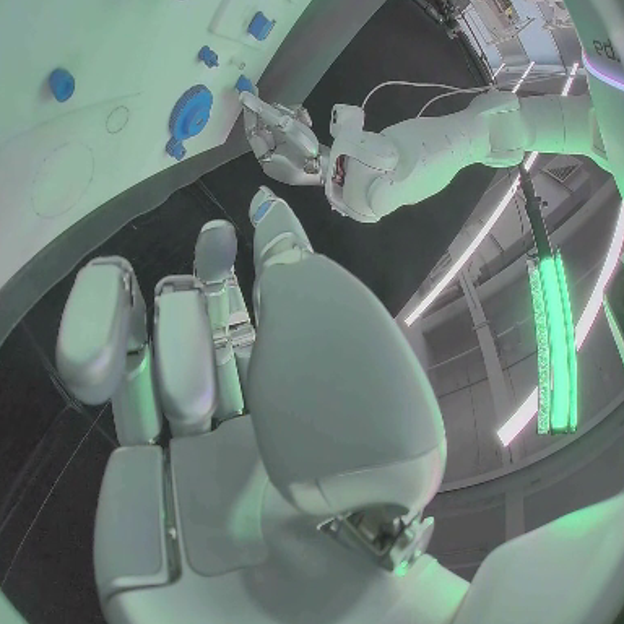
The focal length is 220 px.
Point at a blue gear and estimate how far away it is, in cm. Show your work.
Pixel: (189, 117)
Opposite edges: (170, 154), (205, 86)
Size in the image = sqrt((205 - 170)^2 + (154 - 86)^2) = 76 px
Real size ≈ 7.8 cm
Distance = focal length * real size / size in the image = 220 * 7.8 / 76 = 22.6 cm
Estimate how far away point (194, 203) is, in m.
0.705
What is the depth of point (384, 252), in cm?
113.1
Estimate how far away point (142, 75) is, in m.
0.124
